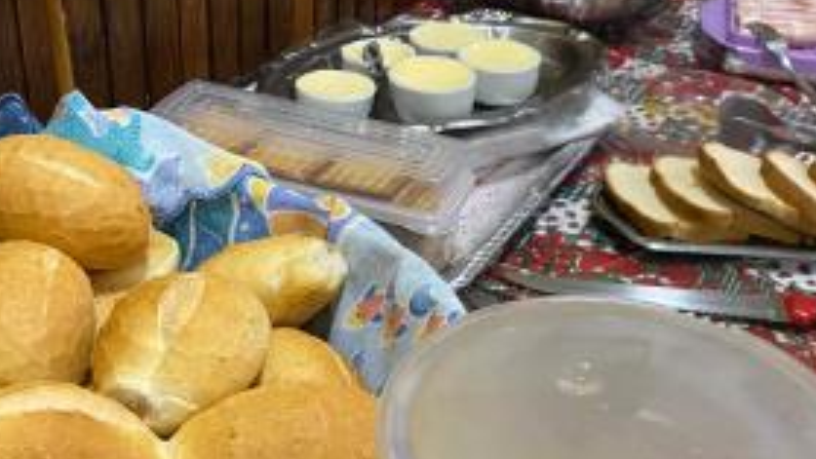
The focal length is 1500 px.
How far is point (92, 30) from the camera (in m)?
1.024
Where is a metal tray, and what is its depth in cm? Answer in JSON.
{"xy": [814, 252], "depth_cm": 105.0}
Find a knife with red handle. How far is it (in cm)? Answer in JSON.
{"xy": [767, 308], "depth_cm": 97.7}
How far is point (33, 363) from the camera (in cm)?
73.6
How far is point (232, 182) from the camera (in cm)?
89.0
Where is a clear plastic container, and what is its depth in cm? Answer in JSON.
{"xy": [334, 153], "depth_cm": 103.0}
